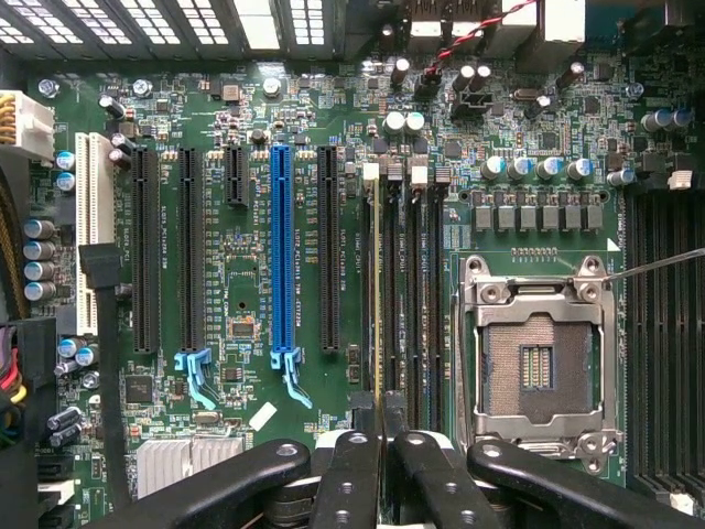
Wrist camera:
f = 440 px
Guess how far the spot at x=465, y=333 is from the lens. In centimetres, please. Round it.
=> 20
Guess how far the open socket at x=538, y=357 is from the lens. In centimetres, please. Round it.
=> 20
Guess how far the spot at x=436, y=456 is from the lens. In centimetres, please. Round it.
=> 10
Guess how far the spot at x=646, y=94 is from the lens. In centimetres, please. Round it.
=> 21
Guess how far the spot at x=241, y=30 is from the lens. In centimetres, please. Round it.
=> 18
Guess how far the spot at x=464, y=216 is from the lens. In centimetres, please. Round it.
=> 20
